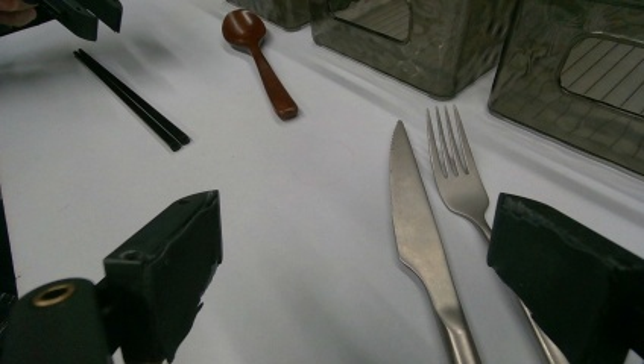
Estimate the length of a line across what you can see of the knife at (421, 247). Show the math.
Real span ≈ 2.1 cm
Edges: (400, 254), (441, 241)
Apparent span = sqrt((441 - 400)^2 + (254 - 241)^2) = 43 px
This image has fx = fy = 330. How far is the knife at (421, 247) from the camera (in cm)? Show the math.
Depth = focal length * real span / apparent span = 330 * 2.1 / 43 = 16.1 cm
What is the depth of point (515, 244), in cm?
8.4
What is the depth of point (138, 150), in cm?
23.5
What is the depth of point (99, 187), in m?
0.215
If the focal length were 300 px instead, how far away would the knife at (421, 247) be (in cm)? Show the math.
Depth = focal length * real span / apparent span = 300 * 2.1 / 43 = 14.7 cm
